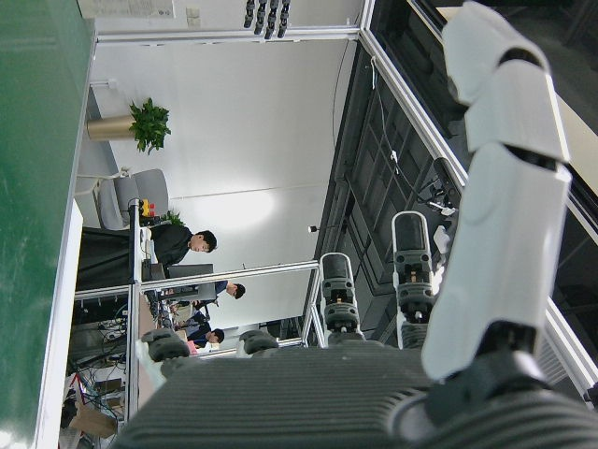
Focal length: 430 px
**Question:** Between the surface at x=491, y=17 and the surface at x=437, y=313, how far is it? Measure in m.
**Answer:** I get 0.086 metres.

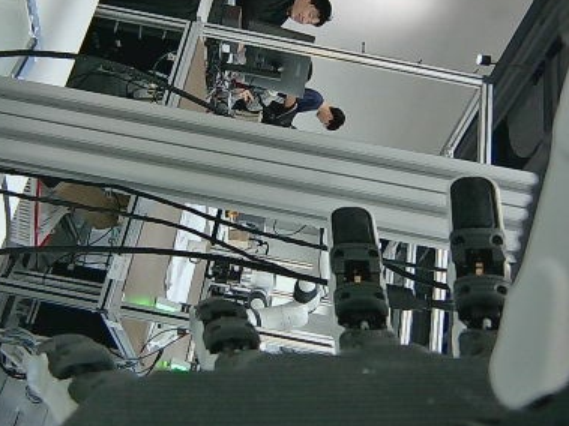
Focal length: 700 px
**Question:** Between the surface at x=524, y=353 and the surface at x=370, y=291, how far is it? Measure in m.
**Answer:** I get 0.139 metres.

